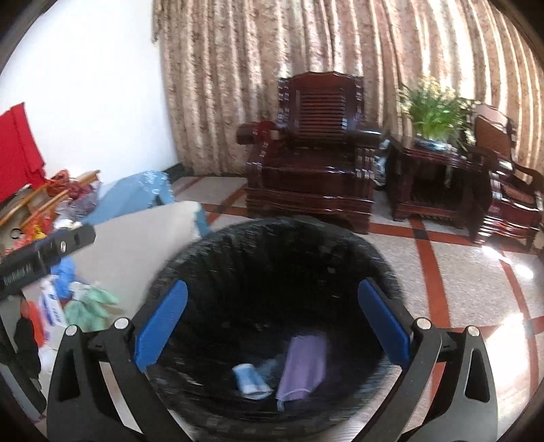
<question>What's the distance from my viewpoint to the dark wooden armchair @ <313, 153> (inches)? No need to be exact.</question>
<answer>56</answer>
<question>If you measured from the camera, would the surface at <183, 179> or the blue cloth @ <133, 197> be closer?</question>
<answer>blue cloth @ <133, 197></answer>
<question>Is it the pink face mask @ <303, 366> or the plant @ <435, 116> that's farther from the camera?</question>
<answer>plant</answer>
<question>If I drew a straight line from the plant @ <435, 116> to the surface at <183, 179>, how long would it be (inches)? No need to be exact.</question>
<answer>100</answer>
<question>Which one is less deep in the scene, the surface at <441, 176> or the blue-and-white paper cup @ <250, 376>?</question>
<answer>blue-and-white paper cup @ <250, 376></answer>
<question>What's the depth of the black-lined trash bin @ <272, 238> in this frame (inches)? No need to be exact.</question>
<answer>14</answer>
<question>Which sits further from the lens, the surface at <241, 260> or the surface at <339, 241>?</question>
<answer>surface at <241, 260></answer>
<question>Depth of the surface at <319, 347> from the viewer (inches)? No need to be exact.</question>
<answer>14</answer>
